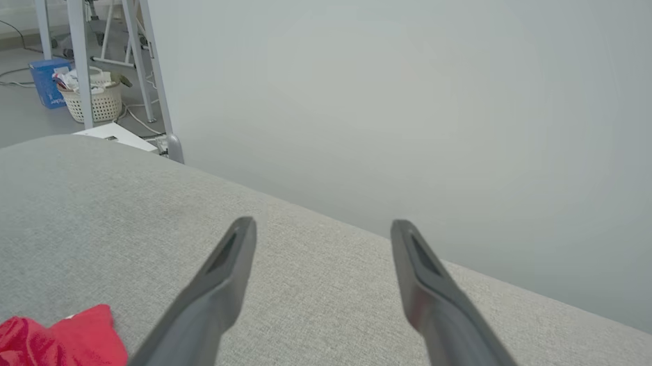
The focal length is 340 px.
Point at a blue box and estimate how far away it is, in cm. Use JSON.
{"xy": [44, 67], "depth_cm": 157.8}
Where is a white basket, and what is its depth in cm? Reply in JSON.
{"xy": [106, 99], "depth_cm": 143.4}
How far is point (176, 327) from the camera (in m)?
0.069
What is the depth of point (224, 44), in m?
0.628
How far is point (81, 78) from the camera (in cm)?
116.6
